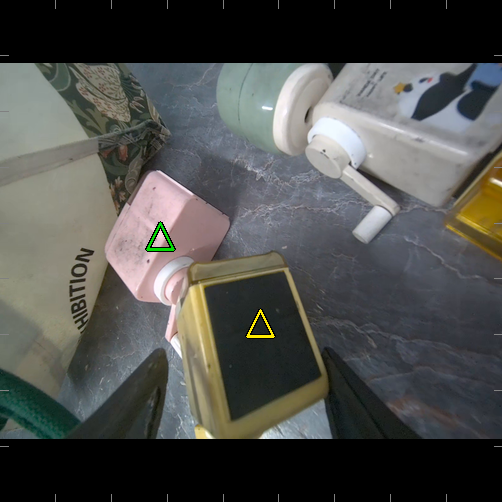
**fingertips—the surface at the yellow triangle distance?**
1 in.

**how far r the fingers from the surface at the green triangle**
It's 4 in.

